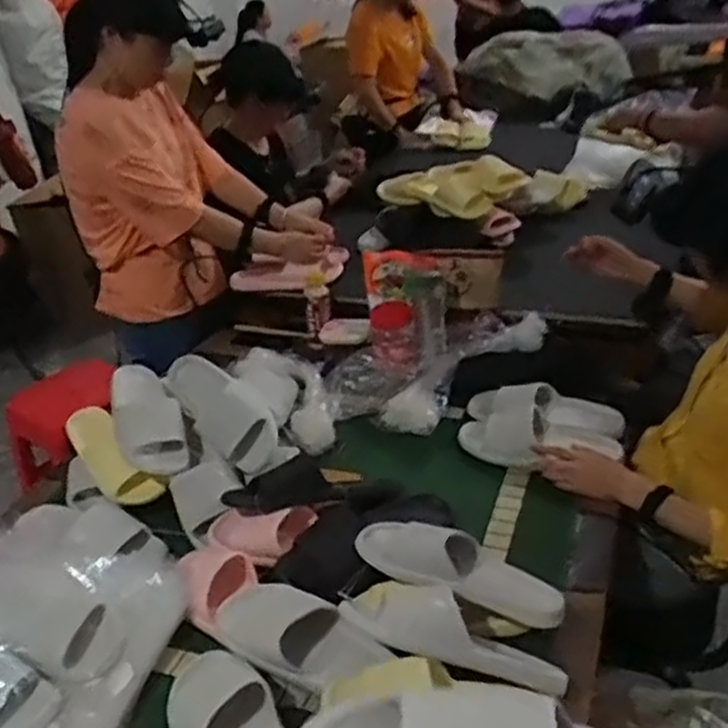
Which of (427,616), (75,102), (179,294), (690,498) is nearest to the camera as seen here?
(427,616)

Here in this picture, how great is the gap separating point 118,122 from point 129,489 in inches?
33.90

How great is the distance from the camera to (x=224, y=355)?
6.349 feet

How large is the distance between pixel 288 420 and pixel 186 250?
65.8cm

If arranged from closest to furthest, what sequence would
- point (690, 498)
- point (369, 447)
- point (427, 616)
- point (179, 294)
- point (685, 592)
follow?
point (427, 616), point (690, 498), point (685, 592), point (369, 447), point (179, 294)

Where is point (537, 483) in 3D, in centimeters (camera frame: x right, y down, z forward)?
(30.6, 21.1, 133.8)

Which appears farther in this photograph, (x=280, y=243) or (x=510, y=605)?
(x=280, y=243)

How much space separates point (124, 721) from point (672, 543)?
3.031 feet

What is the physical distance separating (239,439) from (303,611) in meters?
0.40

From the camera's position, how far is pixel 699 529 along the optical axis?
3.817 ft

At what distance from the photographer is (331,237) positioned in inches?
80.46

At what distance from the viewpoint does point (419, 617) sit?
897mm

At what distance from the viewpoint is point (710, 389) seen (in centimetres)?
126.2

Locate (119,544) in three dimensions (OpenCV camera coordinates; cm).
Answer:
(-38.6, 28.6, 119.9)

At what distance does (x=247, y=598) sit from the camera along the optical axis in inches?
40.92

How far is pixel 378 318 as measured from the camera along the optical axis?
5.676 feet

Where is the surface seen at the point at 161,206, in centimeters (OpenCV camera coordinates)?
(-48.2, -37.5, 180.8)

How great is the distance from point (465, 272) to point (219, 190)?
2.559ft

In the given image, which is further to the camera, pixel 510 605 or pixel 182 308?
pixel 182 308

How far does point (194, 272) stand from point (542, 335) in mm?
899

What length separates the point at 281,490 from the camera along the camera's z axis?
1.21 metres

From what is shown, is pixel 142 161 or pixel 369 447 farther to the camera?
pixel 142 161

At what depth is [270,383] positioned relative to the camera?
59.82 inches
